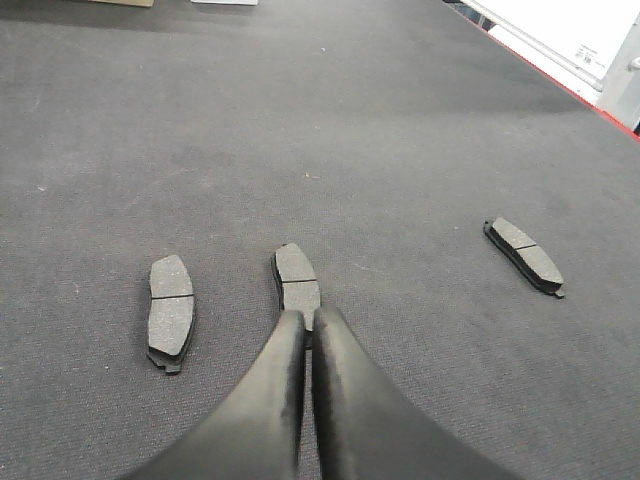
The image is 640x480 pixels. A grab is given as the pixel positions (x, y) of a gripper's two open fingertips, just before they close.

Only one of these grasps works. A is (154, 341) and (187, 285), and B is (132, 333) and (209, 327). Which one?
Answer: B

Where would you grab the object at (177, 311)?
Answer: [[135, 310], [207, 306]]

